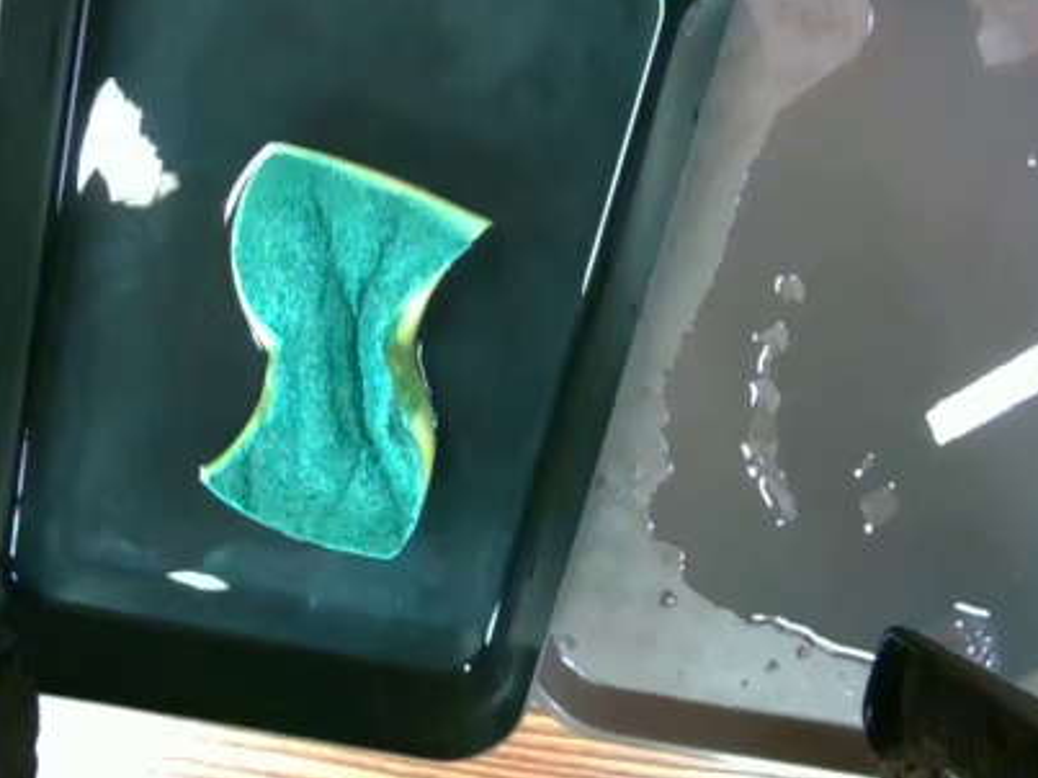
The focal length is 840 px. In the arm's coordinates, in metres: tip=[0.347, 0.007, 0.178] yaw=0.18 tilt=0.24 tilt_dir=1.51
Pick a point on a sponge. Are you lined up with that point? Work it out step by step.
Sponge: at (351, 243)
Going straight down, the gripper lands at: (417, 369)
Offset right in the picture ≈ -0.019 m
Offset up in the picture ≈ 0.038 m
Picture right, in the arm's axes = (cos(yaw), sin(yaw)) = (cos(0.18), sin(0.18)) = (0.984, 0.179)
Picture up, in the arm's axes = (-sin(yaw), cos(yaw)) = (-0.179, 0.984)
Move = offset right * picture right + offset up * picture up = -0.019 * (0.984, 0.179) + 0.038 * (-0.179, 0.984) = (-0.025, 0.034) m
Target = tip + move = (0.347, 0.007) + (-0.025, 0.034) = (0.322, 0.041) m
Distance to move = sqrt((-0.025)^2 + 0.034^2) = 0.042 m
Lined up (within 0.02 m)? 0.042 >= 0.02, so no
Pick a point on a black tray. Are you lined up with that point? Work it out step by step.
Black tray: at (470, 50)
Going straight down, the gripper lands at: (417, 369)
Offset right in the picture ≈ 0.017 m
Offset up in the picture ≈ 0.094 m
Picture right, in the arm's axes = (cos(yaw), sin(yaw)) = (cos(0.18), sin(0.18)) = (0.984, 0.179)
Picture up, in the arm's axes = (-sin(yaw), cos(yaw)) = (-0.179, 0.984)
Move = offset right * picture right + offset up * picture up = 0.017 * (0.984, 0.179) + 0.094 * (-0.179, 0.984) = (0.000, 0.096) m
Target = tip + move = (0.347, 0.007) + (0.000, 0.096) = (0.347, 0.103) m
Distance to move = sqrt(0.000^2 + 0.096^2) = 0.096 m
Lined up (within 0.02 m)? 0.096 >= 0.02, so no
